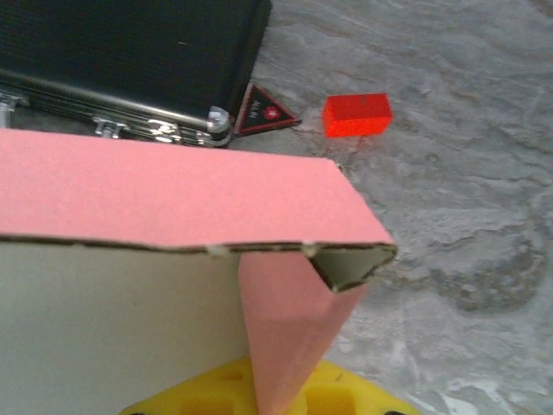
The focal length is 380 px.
### Someone wants to drag the red block located at (357, 113) to the box located at (145, 192). Do they drag it right or left in the picture?
left

### Vertically in the frame, which direction is the box located at (145, 192) from the red block located at (357, 113): down or up?
down

### The box located at (145, 192) is staying where it is; to get the red block located at (357, 113) there, must it go farther from the camera or closer to it?
closer

### Is the red block located at (357, 113) wider than what fits between fingers that open to 0.07 m? Write 1 for yes and 0 for no.
0

